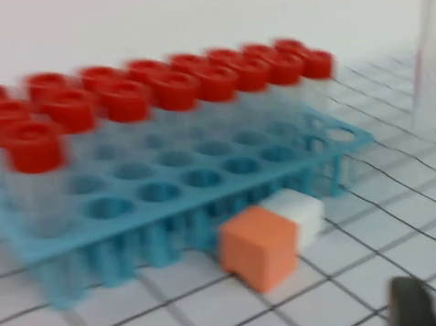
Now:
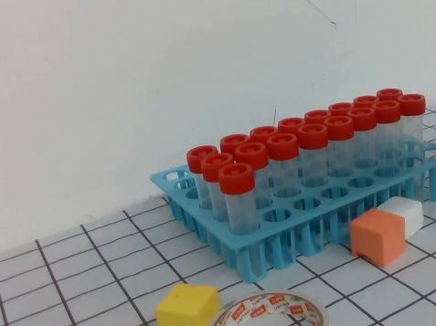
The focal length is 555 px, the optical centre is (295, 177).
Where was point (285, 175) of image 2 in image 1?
[129, 146]
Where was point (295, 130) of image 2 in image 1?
[151, 78]
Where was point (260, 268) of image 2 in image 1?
[75, 287]
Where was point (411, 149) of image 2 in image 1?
[312, 125]
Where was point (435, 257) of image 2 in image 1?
[335, 281]
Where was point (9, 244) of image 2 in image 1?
out of view
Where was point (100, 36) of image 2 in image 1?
out of view
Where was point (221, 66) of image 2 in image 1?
out of view
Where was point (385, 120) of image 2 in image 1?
[280, 81]
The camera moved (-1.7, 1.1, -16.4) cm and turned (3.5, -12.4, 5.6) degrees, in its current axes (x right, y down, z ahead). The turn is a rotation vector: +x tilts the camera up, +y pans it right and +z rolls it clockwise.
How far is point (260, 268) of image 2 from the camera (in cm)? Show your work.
In image 1: (75, 287)
Lens distortion: small
With the camera's turn undone = (75, 287) rotated by (-3.5, 12.4, -5.6) degrees = (215, 330)
Shift in y = 330 - 268 = 62 px
Pixels from centre = 330 - 177 = 153 px
Depth = (focal length · move down - pixels from centre · move ahead) / shift = (555 · 1.1 - 153 · (-16.4)) / 62 = (610.5 - (-2509.2)) / 62 = 3119.7 / 62 = 50.3 cm
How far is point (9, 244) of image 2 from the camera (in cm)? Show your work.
In image 1: out of view, so can't triangulate
Depth by eye ≈ 61.5 cm
